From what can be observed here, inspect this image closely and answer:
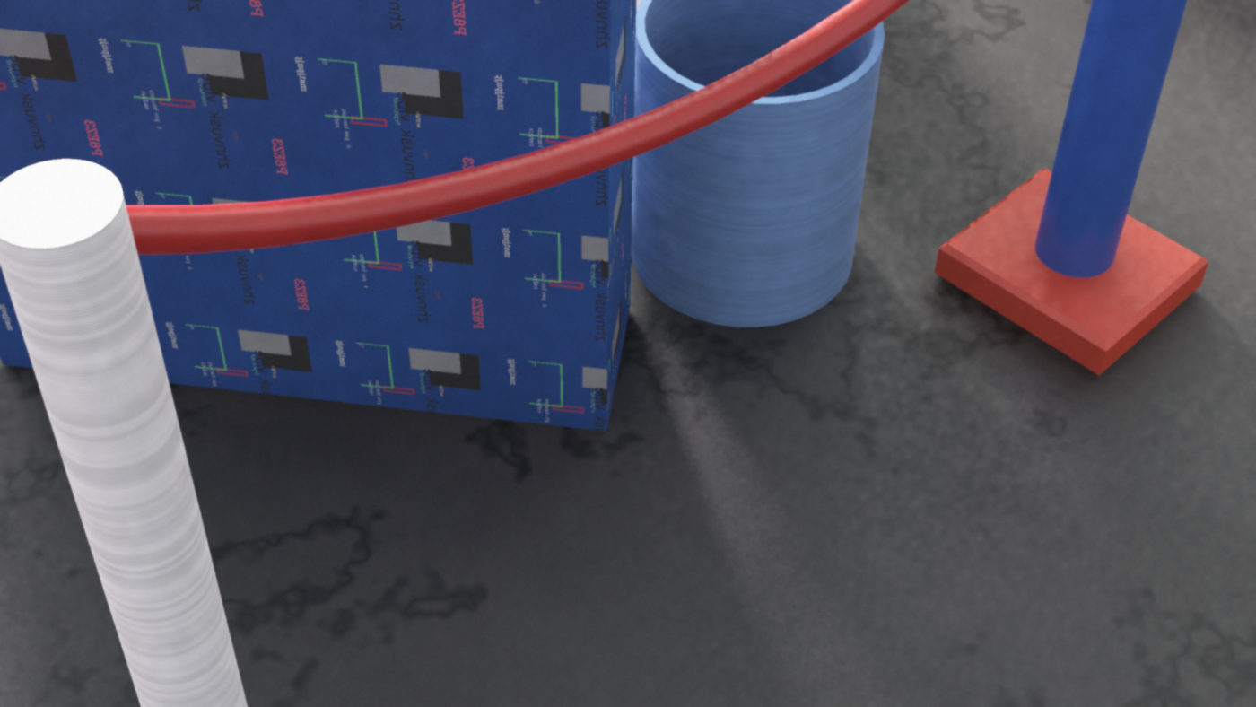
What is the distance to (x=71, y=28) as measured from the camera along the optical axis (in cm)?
48.3

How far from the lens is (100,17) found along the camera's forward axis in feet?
1.57

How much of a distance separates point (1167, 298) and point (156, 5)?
1.083 feet

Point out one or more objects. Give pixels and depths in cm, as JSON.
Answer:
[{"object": "mug", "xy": [754, 171], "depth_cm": 55.5}]

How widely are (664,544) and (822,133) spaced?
0.432 feet

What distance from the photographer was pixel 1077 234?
0.59m

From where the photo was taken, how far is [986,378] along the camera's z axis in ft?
1.93

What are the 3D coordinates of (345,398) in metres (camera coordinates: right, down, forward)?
(-0.088, 0.014, 0.575)

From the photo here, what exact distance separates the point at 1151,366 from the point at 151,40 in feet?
1.07

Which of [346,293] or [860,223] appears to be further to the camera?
[860,223]

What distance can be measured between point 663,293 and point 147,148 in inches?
7.06

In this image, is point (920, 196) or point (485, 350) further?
point (920, 196)

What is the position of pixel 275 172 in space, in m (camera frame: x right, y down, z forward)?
(-0.098, -0.050, 0.510)

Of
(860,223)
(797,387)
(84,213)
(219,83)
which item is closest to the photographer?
(84,213)

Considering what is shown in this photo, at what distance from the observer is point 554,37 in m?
0.46

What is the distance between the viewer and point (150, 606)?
13.10 inches

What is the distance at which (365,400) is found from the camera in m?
0.57

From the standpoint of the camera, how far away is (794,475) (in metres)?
0.56
